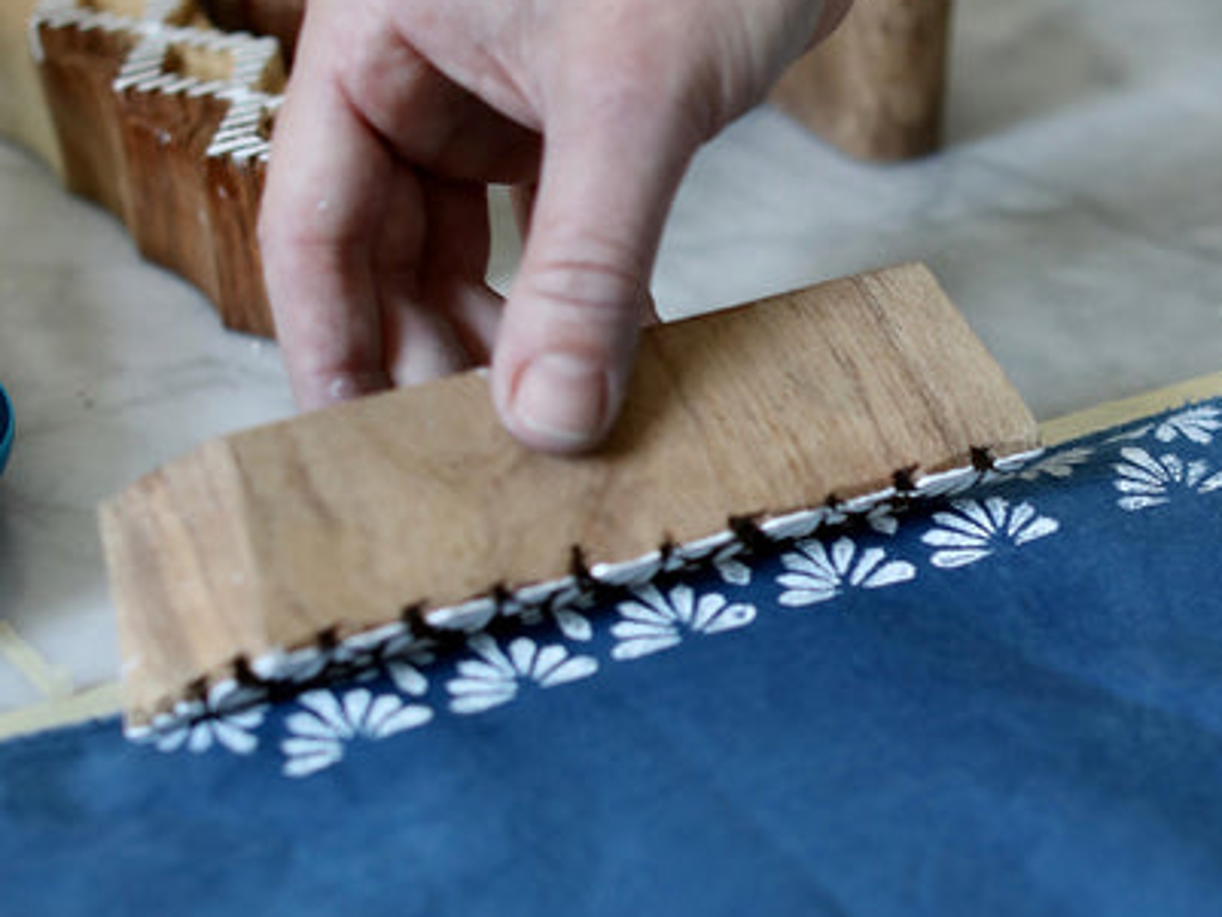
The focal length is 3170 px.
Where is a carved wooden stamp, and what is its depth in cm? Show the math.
Location: (522, 516)
Opposite edges: (120, 607), (998, 370)
Size in the image = sqrt((998 - 120)**2 + (607 - 370)**2) = 909 px
Physical size ~ 16.1 cm
Distance = focal length * physical size / size in the image = 3170 * 16.1 / 909 = 56.1 cm
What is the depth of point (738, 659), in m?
0.560
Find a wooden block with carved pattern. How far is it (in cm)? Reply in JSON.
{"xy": [882, 59], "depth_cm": 73.6}
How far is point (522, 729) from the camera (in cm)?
54.4
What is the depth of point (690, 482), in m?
0.571
